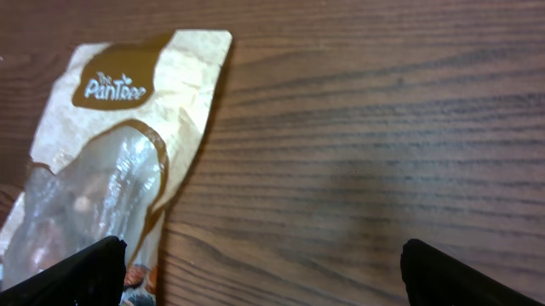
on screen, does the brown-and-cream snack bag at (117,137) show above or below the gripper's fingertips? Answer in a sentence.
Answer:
In the camera image, the brown-and-cream snack bag at (117,137) is above the gripper's fingertips.
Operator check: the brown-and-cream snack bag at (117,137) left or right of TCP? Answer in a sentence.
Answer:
The brown-and-cream snack bag is positioned to the gripper's left.
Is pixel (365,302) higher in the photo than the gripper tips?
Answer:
No.
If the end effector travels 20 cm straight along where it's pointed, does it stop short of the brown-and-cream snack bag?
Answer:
no
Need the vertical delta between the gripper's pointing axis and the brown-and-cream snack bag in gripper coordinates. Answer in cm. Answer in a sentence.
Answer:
In the gripper's own frame, the brown-and-cream snack bag's up/down displacement from the approach line is 0.7 cm up.
